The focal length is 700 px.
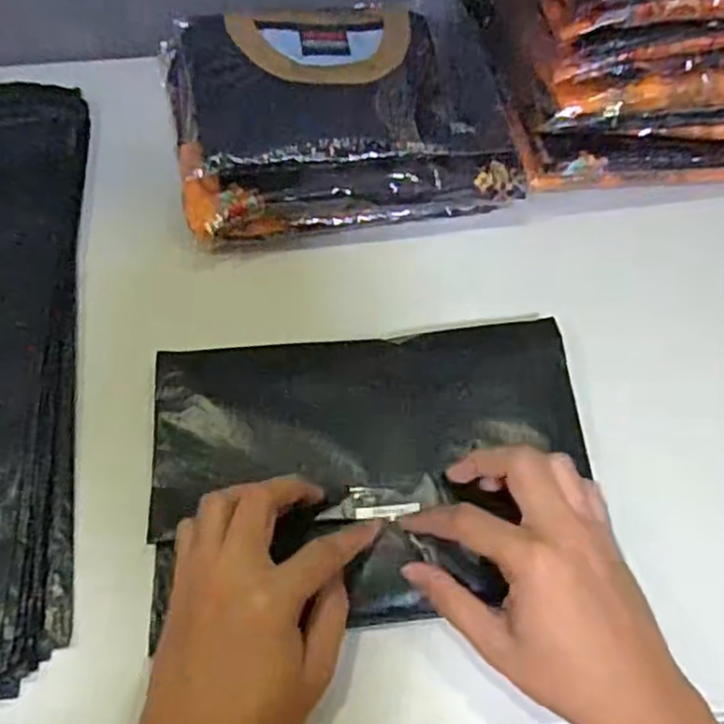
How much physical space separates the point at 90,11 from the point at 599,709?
65.8cm

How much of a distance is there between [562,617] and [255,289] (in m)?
0.36

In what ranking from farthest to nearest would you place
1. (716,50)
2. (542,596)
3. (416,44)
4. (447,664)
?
(416,44), (716,50), (447,664), (542,596)

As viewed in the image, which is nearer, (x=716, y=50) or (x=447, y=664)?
(x=447, y=664)

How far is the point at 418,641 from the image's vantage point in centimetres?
40.7

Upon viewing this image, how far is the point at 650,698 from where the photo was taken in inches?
13.21

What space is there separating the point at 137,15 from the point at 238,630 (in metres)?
0.55

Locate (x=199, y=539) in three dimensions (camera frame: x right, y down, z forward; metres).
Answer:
(-0.087, 0.095, 0.374)

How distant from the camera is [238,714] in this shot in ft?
1.12

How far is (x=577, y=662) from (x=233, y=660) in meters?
0.17

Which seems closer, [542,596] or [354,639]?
[542,596]

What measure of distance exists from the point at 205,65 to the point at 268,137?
0.309 ft

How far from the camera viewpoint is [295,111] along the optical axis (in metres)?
0.53

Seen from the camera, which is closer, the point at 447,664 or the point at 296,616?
the point at 296,616

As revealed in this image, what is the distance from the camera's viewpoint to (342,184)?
1.726 feet

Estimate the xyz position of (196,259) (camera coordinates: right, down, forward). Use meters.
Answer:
(-0.132, -0.082, 0.558)

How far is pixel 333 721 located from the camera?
39.2 cm

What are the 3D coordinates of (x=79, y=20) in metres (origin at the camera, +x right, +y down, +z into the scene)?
(-0.250, -0.302, 0.617)

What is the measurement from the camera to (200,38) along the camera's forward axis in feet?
1.85

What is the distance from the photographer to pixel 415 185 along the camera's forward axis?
0.53 metres

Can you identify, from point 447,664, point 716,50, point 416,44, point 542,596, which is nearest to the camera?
point 542,596

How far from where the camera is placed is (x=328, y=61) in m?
0.56

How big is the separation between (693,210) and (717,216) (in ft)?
0.06
